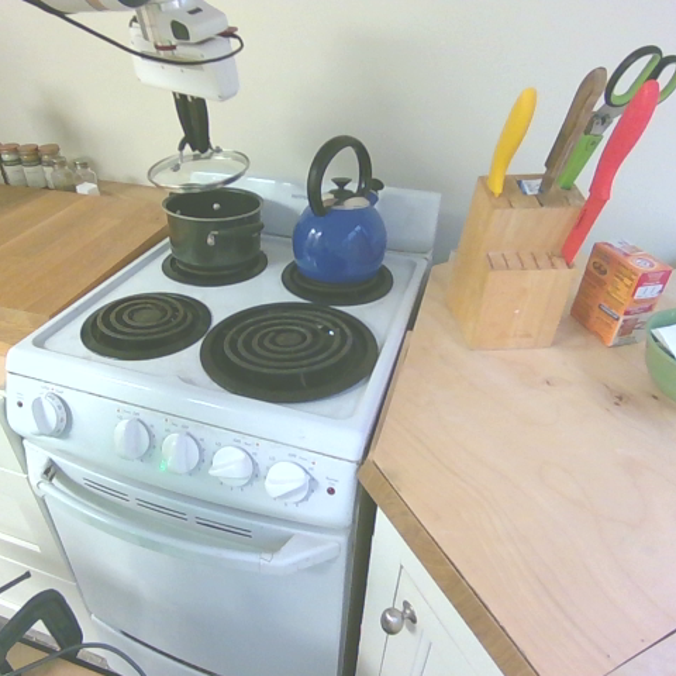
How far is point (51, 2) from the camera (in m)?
0.679
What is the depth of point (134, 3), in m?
0.651
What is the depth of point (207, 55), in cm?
72.1
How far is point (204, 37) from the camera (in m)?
0.713
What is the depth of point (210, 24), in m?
0.713
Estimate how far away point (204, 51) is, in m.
0.719
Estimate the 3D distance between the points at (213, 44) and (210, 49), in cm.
1.0
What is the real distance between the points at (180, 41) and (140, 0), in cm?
8.2
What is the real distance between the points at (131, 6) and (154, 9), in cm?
7.3
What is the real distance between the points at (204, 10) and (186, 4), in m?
0.024
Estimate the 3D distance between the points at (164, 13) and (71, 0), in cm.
11.4
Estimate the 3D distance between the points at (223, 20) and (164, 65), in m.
0.123
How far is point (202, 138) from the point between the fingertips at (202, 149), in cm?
2.6
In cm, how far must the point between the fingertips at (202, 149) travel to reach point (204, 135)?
2.8
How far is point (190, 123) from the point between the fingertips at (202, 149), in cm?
4.9
